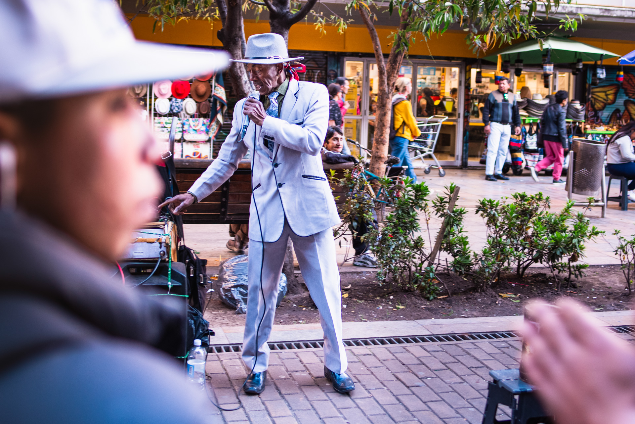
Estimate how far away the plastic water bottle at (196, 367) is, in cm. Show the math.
Edges: (199, 339), (197, 386)
Physical size ≈ 28.1 cm
Apparent size = √((199 − 197)² + (386 − 339)²) = 47 px
Focal length ≈ 590 px
Distance from the camera = focal length × physical size / apparent size = 590 × 28.1 / 47 = 352.7 cm
